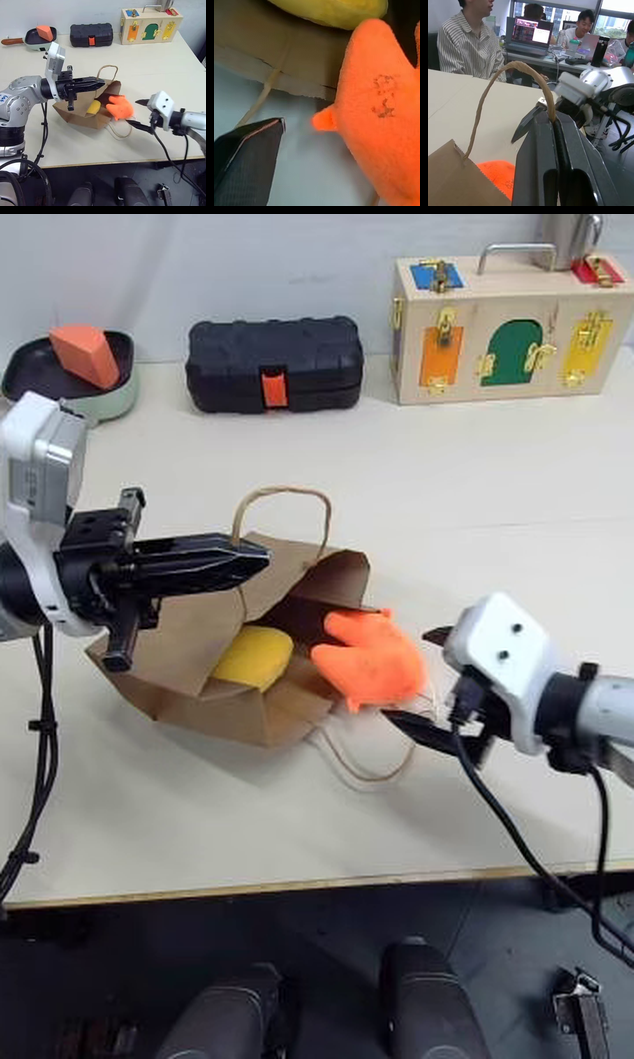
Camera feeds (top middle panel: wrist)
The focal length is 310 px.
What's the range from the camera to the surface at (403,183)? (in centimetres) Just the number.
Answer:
12.6
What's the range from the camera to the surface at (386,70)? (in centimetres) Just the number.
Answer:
14.4
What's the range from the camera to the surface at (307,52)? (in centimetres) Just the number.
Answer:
18.7
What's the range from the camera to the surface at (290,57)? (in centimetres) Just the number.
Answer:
18.2
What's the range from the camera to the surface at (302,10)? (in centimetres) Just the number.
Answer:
18.7
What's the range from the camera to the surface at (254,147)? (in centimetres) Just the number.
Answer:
8.1
